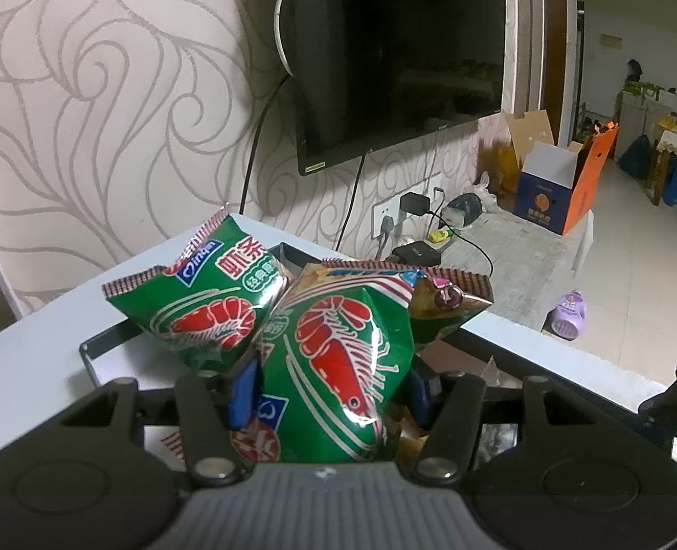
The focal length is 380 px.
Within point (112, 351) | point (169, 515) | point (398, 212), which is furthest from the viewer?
point (398, 212)

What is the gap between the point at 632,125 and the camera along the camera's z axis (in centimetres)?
329.4

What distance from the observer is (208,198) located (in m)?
0.540

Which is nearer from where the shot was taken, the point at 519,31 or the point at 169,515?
the point at 169,515

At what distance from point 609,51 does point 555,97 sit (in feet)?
8.006

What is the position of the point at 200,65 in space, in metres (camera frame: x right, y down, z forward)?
(-0.189, -0.289, 0.440)

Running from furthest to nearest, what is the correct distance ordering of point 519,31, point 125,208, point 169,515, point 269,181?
point 519,31 → point 269,181 → point 125,208 → point 169,515

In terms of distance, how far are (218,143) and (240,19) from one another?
0.194 m

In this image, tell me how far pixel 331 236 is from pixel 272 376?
68.9 cm

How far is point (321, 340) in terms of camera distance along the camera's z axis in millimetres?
118

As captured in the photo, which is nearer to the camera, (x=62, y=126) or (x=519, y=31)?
(x=62, y=126)

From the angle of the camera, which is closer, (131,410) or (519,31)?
(131,410)

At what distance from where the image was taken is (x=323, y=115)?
549 millimetres

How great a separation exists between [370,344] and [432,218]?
1048 mm

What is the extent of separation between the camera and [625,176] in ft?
10.774

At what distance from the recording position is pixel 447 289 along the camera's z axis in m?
0.134

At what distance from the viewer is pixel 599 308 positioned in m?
1.521

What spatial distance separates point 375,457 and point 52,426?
8.6 cm

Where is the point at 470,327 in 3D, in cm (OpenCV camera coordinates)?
(9.7, 3.9, 26.5)

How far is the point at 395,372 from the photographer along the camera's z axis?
0.379ft

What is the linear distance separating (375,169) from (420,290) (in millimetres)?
734

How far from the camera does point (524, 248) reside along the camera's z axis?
106.0 cm

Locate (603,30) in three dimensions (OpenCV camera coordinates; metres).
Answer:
(3.398, -3.054, 3.150)
